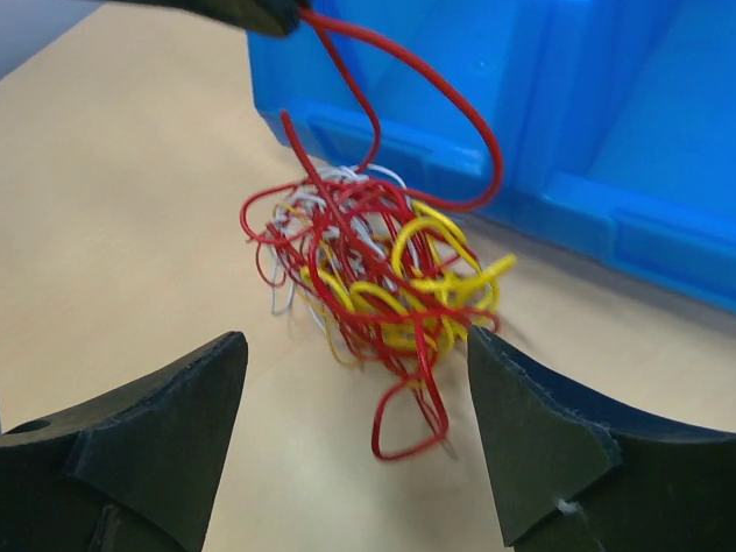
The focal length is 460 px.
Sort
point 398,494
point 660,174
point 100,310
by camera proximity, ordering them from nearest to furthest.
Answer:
point 398,494
point 660,174
point 100,310

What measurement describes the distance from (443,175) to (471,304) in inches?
2.40

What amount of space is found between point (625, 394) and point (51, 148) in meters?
0.48

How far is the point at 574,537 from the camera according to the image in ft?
0.24

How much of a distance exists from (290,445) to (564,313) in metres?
0.14

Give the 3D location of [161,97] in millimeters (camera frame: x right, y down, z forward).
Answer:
(-179, -155, 397)

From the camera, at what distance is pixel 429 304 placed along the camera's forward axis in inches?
7.40

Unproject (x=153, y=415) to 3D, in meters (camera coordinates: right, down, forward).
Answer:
(-0.040, 0.026, 0.086)

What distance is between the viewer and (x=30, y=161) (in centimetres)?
41.5

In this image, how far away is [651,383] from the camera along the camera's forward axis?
18.7 centimetres

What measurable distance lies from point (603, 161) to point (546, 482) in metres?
0.20

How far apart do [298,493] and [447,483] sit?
69 millimetres

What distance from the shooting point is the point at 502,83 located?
17.3cm

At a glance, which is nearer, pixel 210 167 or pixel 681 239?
pixel 681 239

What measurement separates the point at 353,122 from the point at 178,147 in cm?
19.1

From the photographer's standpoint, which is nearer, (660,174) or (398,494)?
(398,494)

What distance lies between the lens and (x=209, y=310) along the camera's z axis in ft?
0.90

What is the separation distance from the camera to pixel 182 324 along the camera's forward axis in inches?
10.85

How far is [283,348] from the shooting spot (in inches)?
9.71

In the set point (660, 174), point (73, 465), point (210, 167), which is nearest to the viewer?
point (73, 465)

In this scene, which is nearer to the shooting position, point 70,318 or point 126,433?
point 126,433

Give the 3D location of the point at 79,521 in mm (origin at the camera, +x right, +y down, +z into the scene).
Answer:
(-41, 35, 65)

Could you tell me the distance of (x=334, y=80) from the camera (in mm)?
274
